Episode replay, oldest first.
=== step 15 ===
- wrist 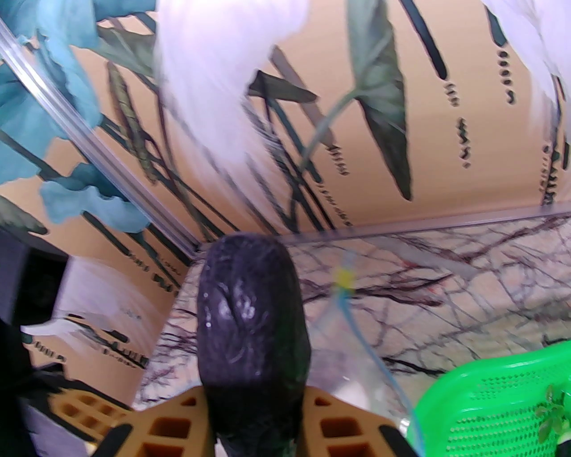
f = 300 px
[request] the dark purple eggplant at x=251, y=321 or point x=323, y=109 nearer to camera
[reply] the dark purple eggplant at x=251, y=321
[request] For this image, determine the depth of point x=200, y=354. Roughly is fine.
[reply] 75 mm
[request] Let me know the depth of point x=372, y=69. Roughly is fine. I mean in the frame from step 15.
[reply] 287 mm
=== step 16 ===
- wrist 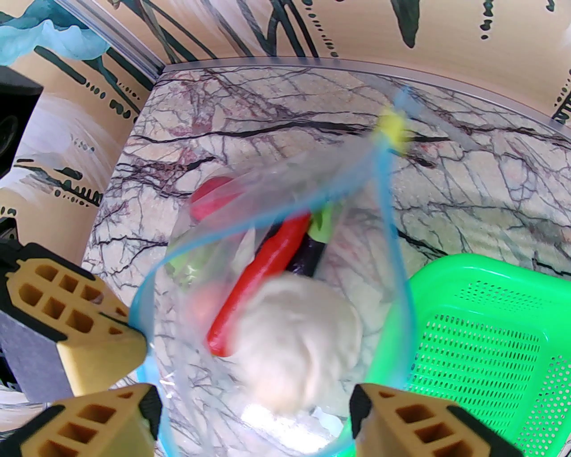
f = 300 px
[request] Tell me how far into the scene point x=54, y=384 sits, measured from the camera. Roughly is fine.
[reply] 83 mm
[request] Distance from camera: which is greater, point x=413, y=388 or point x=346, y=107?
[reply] point x=346, y=107
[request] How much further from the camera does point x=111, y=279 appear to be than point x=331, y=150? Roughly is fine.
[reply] 103 mm
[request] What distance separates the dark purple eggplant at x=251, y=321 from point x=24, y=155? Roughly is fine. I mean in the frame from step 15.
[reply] 600 mm
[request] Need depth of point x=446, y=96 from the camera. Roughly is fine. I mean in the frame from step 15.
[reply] 272 mm
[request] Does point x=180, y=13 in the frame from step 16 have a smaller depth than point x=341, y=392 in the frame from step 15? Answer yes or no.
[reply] no
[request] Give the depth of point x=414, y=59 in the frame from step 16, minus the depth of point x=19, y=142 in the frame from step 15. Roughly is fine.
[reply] -97 mm
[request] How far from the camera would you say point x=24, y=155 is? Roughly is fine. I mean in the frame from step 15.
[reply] 427 mm
